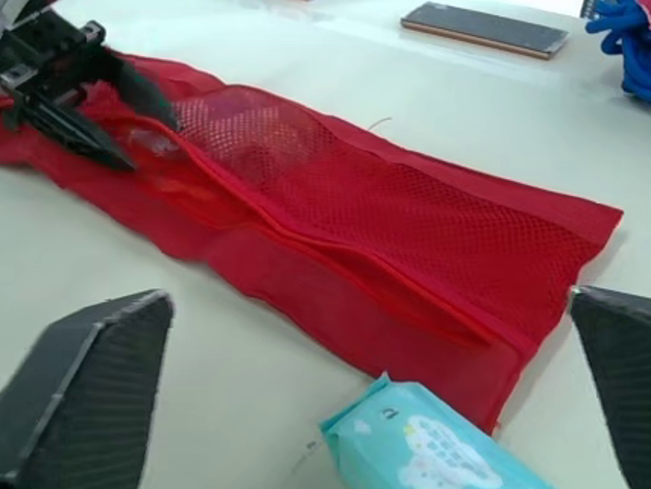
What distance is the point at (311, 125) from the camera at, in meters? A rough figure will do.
Somewhere near 0.40 m.
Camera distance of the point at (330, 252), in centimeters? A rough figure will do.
The depth is 31 cm.
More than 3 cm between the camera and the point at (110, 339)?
yep
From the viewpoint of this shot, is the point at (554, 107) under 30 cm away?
nope
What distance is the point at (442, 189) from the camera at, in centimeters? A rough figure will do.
About 36 cm from the camera.
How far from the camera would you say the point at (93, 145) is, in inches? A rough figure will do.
Estimated at 14 in.
